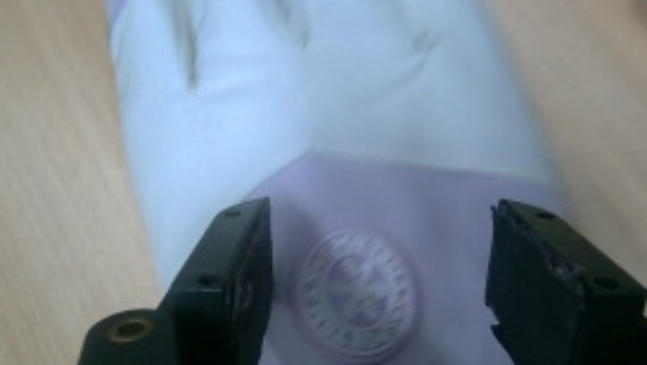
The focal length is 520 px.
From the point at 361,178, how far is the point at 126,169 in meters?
0.087

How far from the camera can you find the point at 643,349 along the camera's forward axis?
0.219ft

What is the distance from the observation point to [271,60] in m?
0.150

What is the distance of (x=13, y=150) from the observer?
0.596ft

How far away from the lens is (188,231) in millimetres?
135

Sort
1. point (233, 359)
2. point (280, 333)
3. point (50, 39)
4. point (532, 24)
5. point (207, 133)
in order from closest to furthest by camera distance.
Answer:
1. point (233, 359)
2. point (280, 333)
3. point (207, 133)
4. point (532, 24)
5. point (50, 39)

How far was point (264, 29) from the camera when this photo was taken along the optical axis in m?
0.155

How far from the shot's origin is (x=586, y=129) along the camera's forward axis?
15.8 centimetres

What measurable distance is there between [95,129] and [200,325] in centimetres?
13.1

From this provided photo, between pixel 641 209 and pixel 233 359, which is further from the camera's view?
pixel 641 209

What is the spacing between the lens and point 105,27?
0.634 feet

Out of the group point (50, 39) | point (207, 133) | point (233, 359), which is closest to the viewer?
point (233, 359)

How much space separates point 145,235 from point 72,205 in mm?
29

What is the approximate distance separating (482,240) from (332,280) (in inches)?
1.53

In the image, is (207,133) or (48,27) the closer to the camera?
(207,133)

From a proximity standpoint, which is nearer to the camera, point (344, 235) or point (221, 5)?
point (344, 235)

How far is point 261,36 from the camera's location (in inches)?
6.07

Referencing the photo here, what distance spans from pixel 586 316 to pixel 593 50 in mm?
124

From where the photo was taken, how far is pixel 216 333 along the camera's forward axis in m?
0.072

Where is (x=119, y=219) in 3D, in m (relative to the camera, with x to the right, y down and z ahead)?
(-0.066, 0.012, 0.168)

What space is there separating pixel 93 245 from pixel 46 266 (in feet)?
0.056

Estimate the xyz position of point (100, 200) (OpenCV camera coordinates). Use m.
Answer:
(-0.074, 0.006, 0.171)

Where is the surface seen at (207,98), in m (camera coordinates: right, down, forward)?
(-0.033, -0.024, 0.151)
